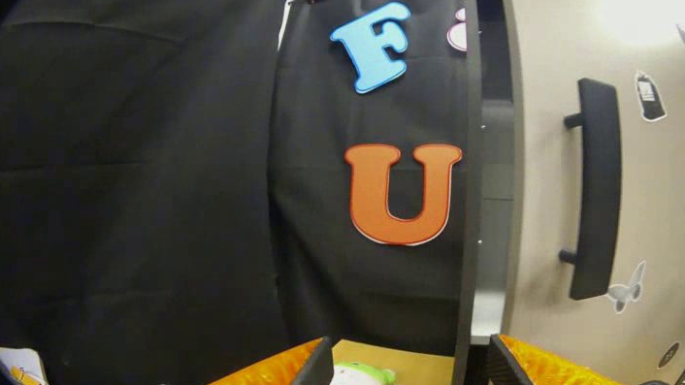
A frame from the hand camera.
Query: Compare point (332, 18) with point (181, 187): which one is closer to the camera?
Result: Point (181, 187).
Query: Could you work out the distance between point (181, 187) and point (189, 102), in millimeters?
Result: Around 246 mm.
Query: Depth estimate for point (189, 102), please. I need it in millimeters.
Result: Around 708 mm.
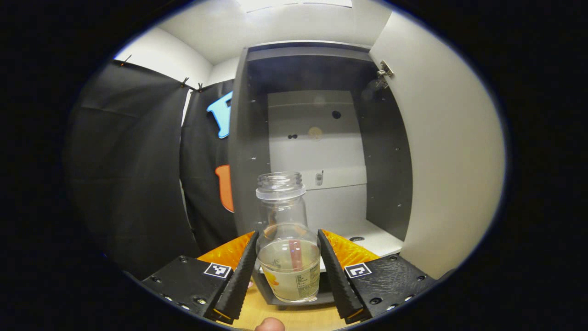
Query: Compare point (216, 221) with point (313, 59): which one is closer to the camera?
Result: Point (313, 59).
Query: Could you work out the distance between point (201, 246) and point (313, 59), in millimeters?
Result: Around 1152 mm.
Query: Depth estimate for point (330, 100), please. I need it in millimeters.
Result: Around 512 mm.
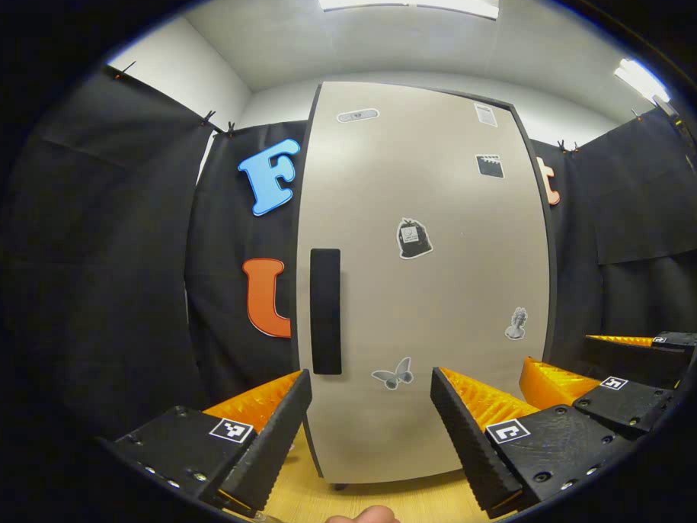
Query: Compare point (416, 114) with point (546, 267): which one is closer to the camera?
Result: Point (546, 267).
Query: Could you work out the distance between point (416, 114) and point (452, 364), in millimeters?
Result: Around 416 mm.
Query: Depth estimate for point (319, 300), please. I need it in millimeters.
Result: Around 271 mm.
